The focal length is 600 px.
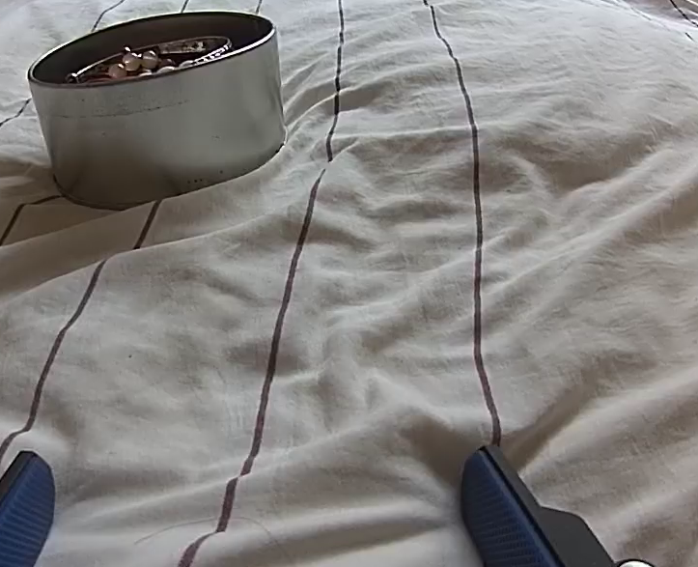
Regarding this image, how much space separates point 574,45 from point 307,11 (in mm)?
168

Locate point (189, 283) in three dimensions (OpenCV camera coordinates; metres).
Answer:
(-0.044, 0.000, 0.160)

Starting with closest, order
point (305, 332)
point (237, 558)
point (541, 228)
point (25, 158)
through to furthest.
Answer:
1. point (237, 558)
2. point (305, 332)
3. point (541, 228)
4. point (25, 158)

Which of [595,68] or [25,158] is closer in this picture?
[25,158]

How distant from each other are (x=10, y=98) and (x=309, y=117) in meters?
0.163

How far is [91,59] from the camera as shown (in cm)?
23.2

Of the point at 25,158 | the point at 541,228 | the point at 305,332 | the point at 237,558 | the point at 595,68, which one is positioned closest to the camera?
the point at 237,558

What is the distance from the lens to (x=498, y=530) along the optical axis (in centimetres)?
9.4

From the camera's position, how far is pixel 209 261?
0.547 feet

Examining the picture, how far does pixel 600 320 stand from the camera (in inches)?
5.72

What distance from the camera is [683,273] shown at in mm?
158

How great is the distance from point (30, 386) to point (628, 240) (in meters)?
0.173

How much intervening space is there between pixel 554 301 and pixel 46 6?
0.436 metres

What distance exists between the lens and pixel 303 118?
0.784 feet

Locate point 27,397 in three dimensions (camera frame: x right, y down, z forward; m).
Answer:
(-0.077, 0.027, 0.127)

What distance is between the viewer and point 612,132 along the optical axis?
0.220 meters

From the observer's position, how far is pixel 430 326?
5.87 inches

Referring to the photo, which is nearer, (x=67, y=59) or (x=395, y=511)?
(x=395, y=511)

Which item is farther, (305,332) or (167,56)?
(167,56)

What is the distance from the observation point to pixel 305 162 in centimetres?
21.3

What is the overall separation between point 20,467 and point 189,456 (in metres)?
0.036

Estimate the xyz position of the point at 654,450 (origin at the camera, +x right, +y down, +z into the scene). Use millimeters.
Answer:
(67, 35, 114)
